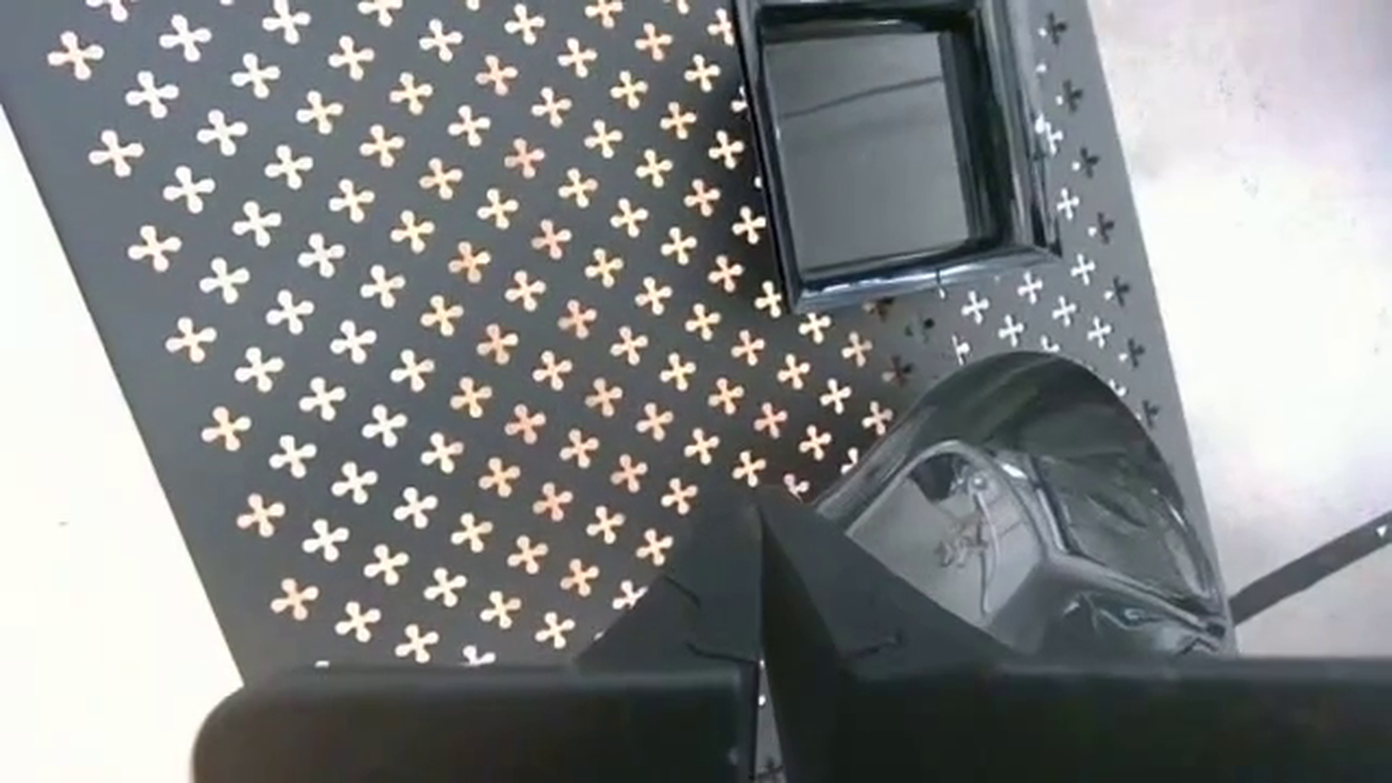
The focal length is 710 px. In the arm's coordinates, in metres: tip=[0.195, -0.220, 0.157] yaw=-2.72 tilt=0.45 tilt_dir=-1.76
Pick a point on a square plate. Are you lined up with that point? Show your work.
Square plate: pixel (881, 142)
Going straight down, the gripper lands at: (694, 486)
Gap right in the picture ≈ 0.039 m
Gap up in the picture ≈ 0.072 m
Picture right, in the arm's axes = (cos(yaw), sin(yaw)) = (cos(-2.72), sin(-2.72)) = (-0.912, -0.409)
Picture up, in the arm's axes = (-sin(yaw), cos(yaw)) = (0.409, -0.912)
Move = gap right · picture right + gap up · picture up = 0.039 · (-0.912, -0.409) + 0.072 · (0.409, -0.912) = (-0.006, -0.082) m
Goal = tip + move = (0.195, -0.220) + (-0.006, -0.082) = (0.189, -0.302) m
Distance to move = √((-0.006)² + (-0.082)²) = 0.082 m
Lined up (within 0.02 m)? 0.082 ≥ 0.02, so no
